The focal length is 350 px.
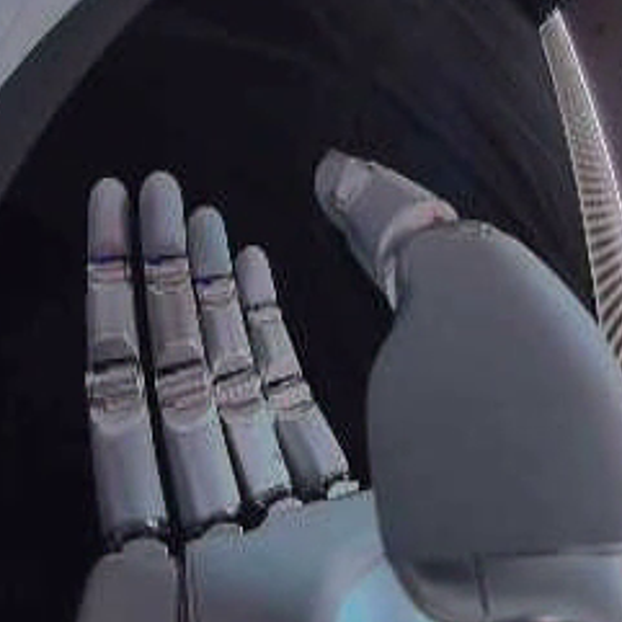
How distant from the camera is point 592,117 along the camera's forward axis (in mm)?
1805

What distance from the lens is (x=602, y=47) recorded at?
1757 millimetres

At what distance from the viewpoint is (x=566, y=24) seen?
2142 mm

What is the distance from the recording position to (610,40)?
5.542ft

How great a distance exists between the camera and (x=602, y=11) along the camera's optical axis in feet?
5.77

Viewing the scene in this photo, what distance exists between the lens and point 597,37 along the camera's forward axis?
71.21 inches

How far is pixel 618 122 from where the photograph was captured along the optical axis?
160.7 centimetres

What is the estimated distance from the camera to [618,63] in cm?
161.6

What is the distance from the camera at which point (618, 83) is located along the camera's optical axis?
5.309 ft

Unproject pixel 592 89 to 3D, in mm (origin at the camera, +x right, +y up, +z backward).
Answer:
(2085, 1356, -1839)
